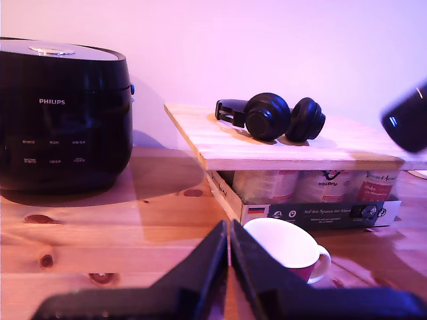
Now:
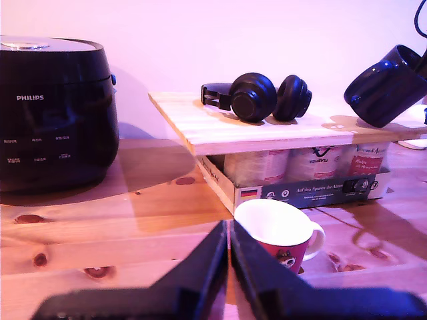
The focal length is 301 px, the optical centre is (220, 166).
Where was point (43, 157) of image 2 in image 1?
[58, 160]
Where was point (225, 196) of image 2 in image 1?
[232, 211]
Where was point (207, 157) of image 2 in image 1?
[217, 171]
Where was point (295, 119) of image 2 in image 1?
[307, 140]
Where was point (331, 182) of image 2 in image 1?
[339, 206]
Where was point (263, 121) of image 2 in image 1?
[276, 140]
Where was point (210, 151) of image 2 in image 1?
[222, 167]
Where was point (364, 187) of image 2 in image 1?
[372, 214]
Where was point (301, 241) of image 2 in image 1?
[307, 265]
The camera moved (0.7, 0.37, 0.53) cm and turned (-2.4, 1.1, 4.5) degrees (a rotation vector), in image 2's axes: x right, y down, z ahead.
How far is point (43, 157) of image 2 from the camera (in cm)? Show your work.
Same point in image 1: (58, 160)
Lens distortion: small
With the camera's turn undone = (58, 160) rotated by (2.4, -1.1, -4.5) degrees = (50, 160)
Disparity in x = 50 - 43 = 7 px, too small to triangulate
Depth by eye ~ 42.6 cm
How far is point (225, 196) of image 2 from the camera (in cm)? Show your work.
Same point in image 1: (232, 211)
Lens distortion: small
With the camera's turn undone = (232, 211) rotated by (2.4, -1.1, -4.5) degrees = (229, 197)
Disparity in x = 229 - 225 = 4 px, too small to triangulate
Depth by eye ~ 49.2 cm
